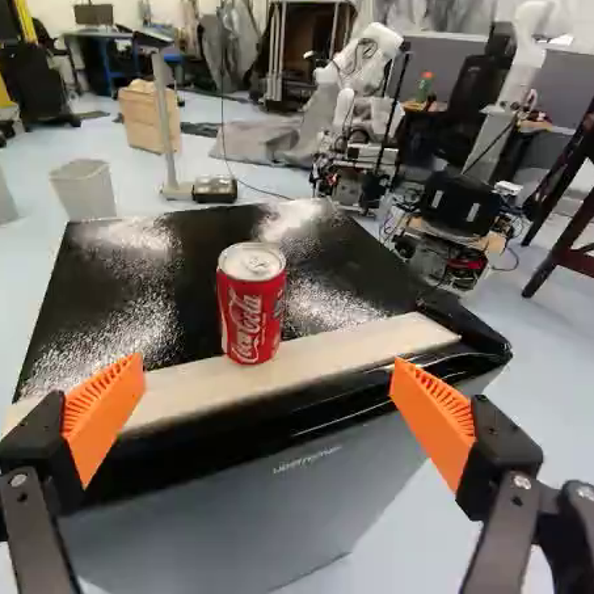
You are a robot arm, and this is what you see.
**Is the breadth of the red can smaller than 0.036 metres?**
nope

